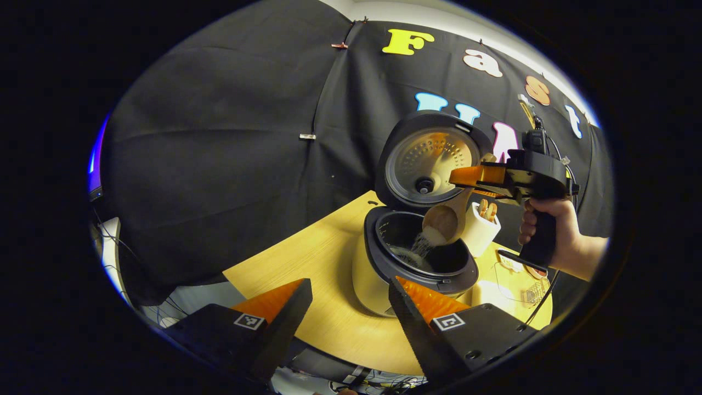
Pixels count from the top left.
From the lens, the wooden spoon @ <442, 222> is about 241 mm away.
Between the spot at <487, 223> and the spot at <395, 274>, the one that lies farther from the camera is the spot at <487, 223>.
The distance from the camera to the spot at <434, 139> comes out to 289 mm.
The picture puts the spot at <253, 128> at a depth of 623 mm.
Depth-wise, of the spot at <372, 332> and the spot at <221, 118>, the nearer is the spot at <372, 332>.
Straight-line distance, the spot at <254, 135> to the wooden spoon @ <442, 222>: 786 mm.
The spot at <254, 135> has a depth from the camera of 642 mm.
